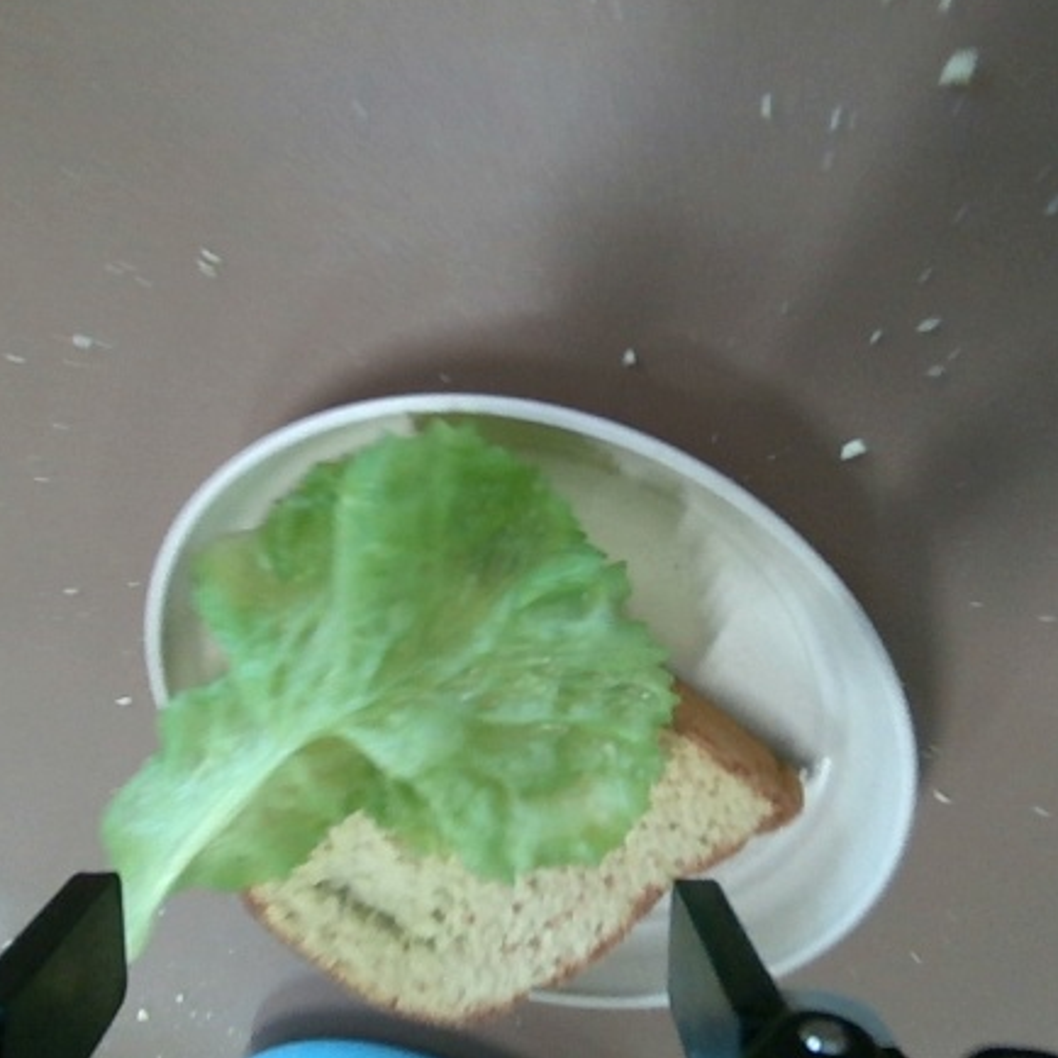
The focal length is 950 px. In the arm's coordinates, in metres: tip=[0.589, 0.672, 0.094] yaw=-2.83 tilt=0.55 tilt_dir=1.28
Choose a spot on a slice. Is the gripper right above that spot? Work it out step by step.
Slice: at (444, 944)
Where the gripper would land: (459, 789)
Gap right in the image ≈ -0.016 m
Gap up in the image ≈ -0.095 m
Image right, in the arm's axes = (cos(yaw), sin(yaw)) = (cos(-2.83), sin(-2.83)) = (-0.952, -0.307)
Image up, in the arm's axes = (-sin(yaw), cos(yaw)) = (0.307, -0.952)
Move = gap right × image right + gap up × image up = -0.016 × (-0.952, -0.307) + (-0.095) × (0.307, -0.952) = (-0.014, 0.095) m
Goal = tip + move = (0.589, 0.672) + (-0.014, 0.095) = (0.575, 0.767) m
Length of the move = √((-0.014)² + 0.095²) = 0.096 m
Lined up (within 0.02 m)? 0.096 ≥ 0.02, so no
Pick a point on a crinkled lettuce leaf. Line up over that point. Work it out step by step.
Crinkled lettuce leaf: at (444, 674)
Where the gripper would land: (459, 789)
Gap right in the image ≈ -0.004 m
Gap up in the image ≈ 0.024 m
Image right, in the arm's axes = (cos(yaw), sin(yaw)) = (cos(-2.83), sin(-2.83)) = (-0.952, -0.307)
Image up, in the arm's axes = (-sin(yaw), cos(yaw)) = (0.307, -0.952)
Move = gap right × image right + gap up × image up = -0.004 × (-0.952, -0.307) + 0.024 × (0.307, -0.952) = (0.011, -0.022) m
Goal = tip + move = (0.589, 0.672) + (0.011, -0.022) = (0.600, 0.650) m
Length of the move = √(0.011² + (-0.022)²) = 0.025 m
Lined up already (within 0.02 m)? 0.025 ≥ 0.02, so no
